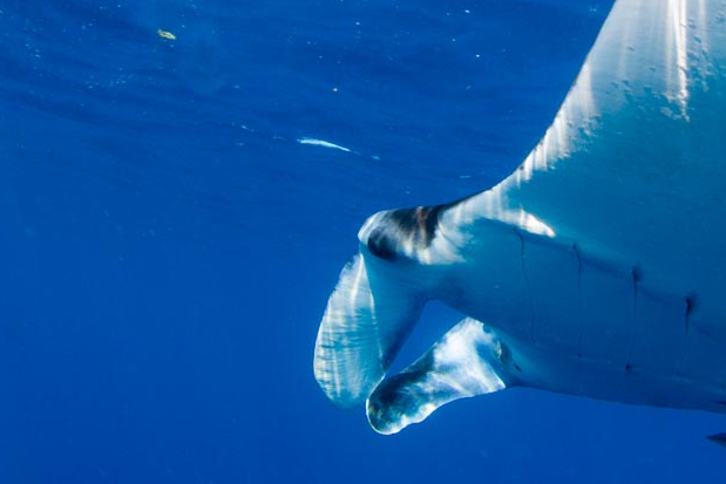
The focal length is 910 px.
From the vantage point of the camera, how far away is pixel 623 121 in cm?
229

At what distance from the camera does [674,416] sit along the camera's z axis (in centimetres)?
5782

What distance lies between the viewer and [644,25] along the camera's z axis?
81.9 inches

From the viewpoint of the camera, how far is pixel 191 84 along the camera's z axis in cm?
1745

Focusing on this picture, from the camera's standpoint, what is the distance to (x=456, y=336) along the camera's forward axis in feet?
12.6

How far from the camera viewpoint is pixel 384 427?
11.3ft

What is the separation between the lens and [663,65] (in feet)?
6.99
